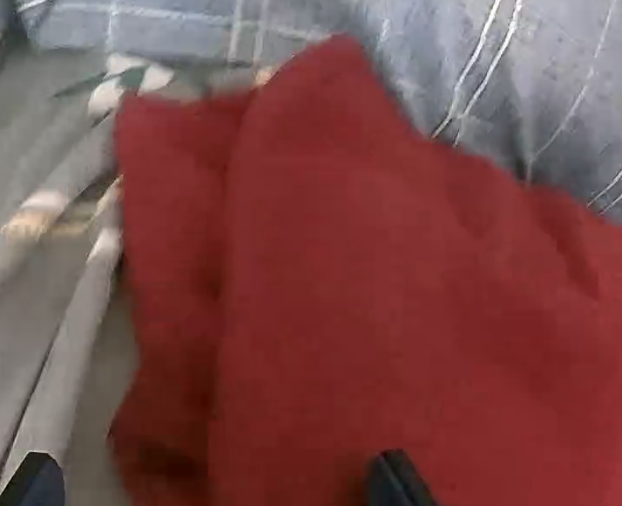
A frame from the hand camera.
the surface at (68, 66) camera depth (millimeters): 282
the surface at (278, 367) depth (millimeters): 148
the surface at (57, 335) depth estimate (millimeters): 167
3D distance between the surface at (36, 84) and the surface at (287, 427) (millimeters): 236
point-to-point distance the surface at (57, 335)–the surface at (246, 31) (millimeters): 236
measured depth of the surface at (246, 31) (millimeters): 325
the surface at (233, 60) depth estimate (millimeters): 334
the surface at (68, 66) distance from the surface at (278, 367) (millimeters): 235
